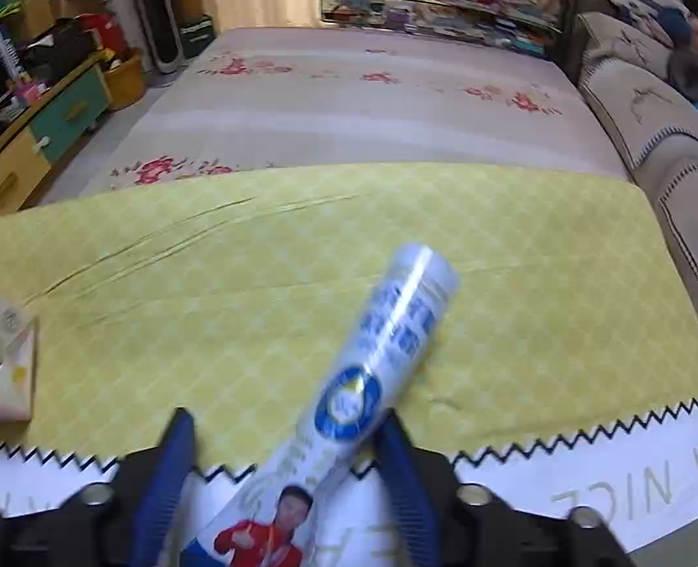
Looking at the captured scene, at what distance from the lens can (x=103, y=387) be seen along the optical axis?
0.423 feet

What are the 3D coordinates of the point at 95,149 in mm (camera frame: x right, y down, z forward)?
(-1080, -624, 1436)

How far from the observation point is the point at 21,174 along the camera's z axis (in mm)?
1116

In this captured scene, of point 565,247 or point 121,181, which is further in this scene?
point 121,181

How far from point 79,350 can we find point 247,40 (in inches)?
84.83

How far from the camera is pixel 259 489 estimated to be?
0.301 ft

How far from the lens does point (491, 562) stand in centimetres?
5.6

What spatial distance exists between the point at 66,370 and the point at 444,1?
2.38 metres

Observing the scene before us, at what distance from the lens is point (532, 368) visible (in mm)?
137

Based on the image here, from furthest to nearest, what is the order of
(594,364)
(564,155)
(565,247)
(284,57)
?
(284,57) → (564,155) → (565,247) → (594,364)

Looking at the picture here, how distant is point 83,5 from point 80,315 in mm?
2104

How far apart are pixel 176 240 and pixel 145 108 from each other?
1.90 m

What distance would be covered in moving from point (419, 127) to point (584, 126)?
74.2cm

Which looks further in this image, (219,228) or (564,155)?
(564,155)

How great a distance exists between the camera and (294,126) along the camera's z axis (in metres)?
1.18

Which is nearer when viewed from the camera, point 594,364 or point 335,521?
point 335,521

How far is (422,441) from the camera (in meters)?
0.12

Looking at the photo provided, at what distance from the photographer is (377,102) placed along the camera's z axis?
4.175 feet

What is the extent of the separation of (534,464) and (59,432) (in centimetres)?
17.8

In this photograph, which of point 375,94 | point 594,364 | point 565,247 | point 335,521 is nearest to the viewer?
point 335,521

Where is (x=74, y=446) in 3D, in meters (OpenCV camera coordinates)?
(-0.102, 0.060, 0.115)

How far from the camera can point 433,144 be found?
112.7 centimetres

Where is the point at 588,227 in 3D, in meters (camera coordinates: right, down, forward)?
(0.114, -0.028, 0.163)
